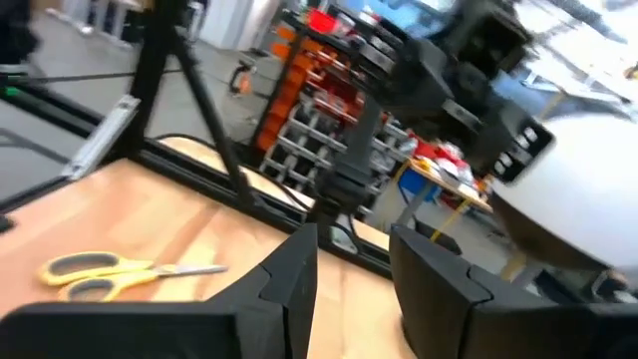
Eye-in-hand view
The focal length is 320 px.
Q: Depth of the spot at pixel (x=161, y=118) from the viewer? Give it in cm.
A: It's about 258.1 centimetres away.
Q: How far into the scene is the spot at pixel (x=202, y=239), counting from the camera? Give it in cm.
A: Approximately 46.1 centimetres.
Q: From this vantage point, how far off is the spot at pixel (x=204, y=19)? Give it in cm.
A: Its depth is about 491.2 centimetres.
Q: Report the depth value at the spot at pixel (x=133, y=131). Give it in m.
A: 0.522 metres from the camera.
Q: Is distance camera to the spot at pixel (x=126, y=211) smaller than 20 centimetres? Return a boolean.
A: False
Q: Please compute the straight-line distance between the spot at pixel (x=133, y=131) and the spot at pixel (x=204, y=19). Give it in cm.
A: Around 522.0 centimetres, point to point.
